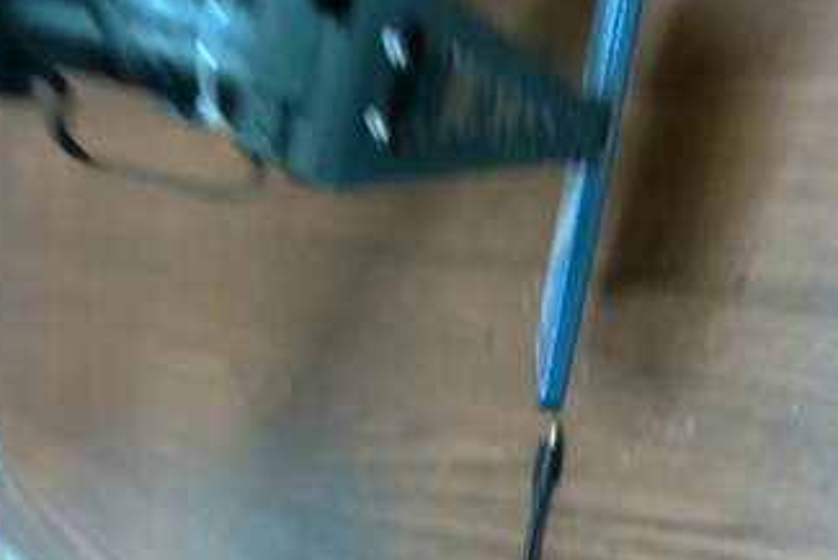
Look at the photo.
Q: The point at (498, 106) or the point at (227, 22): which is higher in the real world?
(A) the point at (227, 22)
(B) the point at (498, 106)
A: A
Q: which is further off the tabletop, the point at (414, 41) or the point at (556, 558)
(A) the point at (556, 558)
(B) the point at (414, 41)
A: B
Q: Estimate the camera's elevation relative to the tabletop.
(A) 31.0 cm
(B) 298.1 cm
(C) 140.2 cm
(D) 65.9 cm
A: A
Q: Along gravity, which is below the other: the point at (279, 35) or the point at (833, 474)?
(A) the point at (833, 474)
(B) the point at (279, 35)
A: A
